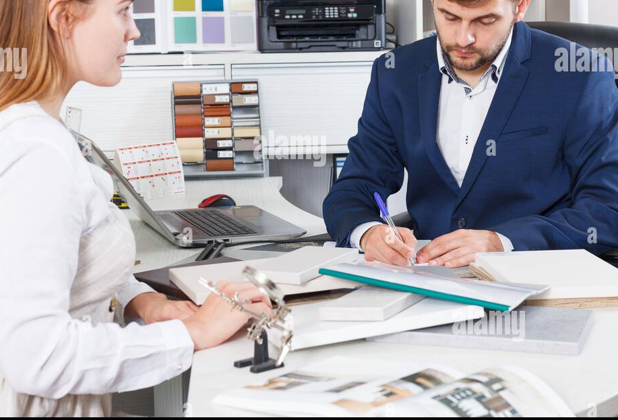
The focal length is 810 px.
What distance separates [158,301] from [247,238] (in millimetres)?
509

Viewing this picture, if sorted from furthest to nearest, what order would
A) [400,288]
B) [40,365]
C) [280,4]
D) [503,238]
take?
[280,4]
[503,238]
[400,288]
[40,365]

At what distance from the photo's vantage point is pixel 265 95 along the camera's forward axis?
3049mm

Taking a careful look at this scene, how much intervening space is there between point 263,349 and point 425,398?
8.6 inches

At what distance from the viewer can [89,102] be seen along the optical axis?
2.92 metres

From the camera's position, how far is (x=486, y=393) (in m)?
0.79

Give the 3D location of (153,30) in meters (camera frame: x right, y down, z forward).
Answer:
(-0.60, -0.69, 3.10)

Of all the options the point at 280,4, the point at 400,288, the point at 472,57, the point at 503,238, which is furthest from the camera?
the point at 280,4

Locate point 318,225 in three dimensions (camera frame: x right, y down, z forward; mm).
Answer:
(22, 36, 1920)

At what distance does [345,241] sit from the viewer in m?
1.63

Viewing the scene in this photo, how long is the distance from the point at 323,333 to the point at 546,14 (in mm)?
2381

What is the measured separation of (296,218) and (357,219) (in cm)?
40

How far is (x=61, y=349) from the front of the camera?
882 millimetres

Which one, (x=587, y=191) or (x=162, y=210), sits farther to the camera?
(x=162, y=210)

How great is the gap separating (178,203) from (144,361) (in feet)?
4.48

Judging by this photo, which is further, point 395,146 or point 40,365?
point 395,146

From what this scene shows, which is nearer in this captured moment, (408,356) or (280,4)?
(408,356)

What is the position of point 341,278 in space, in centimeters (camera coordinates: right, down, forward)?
(5, 10, 114)

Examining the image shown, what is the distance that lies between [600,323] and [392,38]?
2.38 m

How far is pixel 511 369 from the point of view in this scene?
0.85m

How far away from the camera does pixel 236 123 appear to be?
284 cm

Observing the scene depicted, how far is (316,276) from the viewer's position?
1.16m

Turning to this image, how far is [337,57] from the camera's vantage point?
9.99ft
